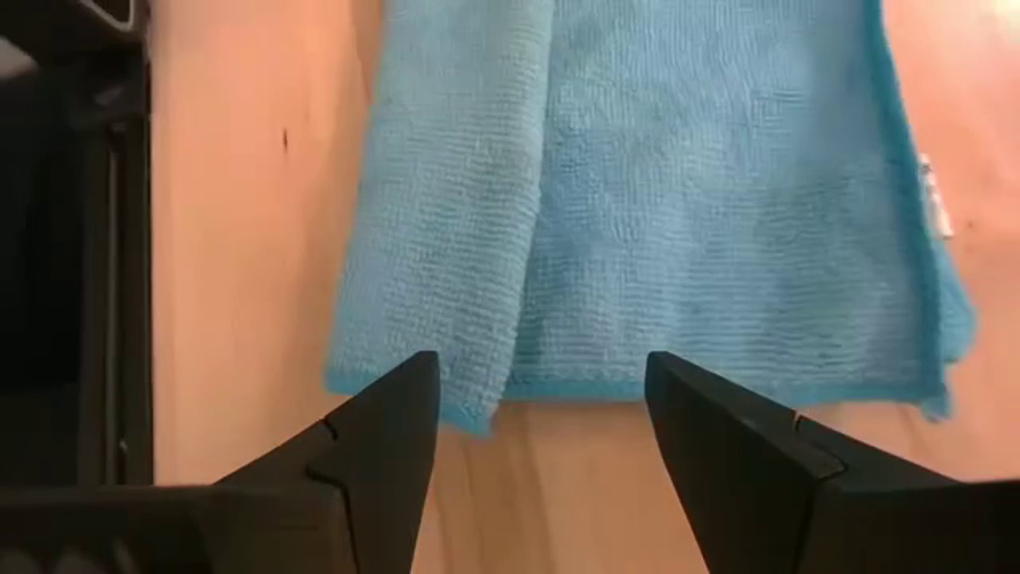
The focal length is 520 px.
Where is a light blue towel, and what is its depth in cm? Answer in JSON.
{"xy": [643, 193], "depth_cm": 13.8}
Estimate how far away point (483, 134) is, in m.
0.14
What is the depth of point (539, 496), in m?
0.12
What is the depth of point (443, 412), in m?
0.12
